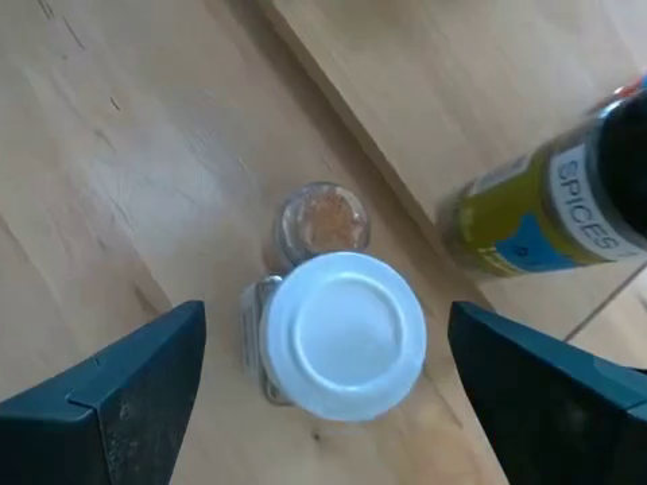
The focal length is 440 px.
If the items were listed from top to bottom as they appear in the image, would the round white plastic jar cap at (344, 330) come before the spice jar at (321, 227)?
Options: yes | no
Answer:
no
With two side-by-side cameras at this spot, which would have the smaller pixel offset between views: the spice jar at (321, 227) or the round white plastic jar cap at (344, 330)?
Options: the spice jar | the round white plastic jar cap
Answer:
the spice jar
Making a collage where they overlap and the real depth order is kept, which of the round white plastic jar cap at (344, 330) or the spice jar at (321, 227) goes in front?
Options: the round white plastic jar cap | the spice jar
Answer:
the round white plastic jar cap
